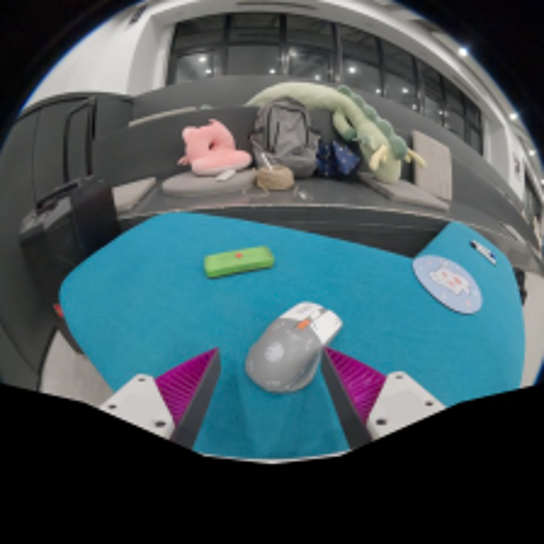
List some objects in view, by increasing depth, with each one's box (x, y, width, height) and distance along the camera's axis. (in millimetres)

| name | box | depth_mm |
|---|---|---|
| gray computer mouse | [245, 304, 97, 89] | 182 |
| green case | [204, 245, 70, 32] | 342 |
| gray cushion | [112, 177, 43, 37] | 641 |
| gray cushion | [163, 168, 92, 29] | 763 |
| gray backpack | [250, 97, 71, 80] | 844 |
| gray cushion | [357, 172, 92, 39] | 850 |
| green dinosaur plush toy | [248, 83, 177, 99] | 855 |
| pink plush neck pillow | [177, 119, 76, 56] | 917 |
| dark blue bag | [316, 141, 43, 36] | 945 |

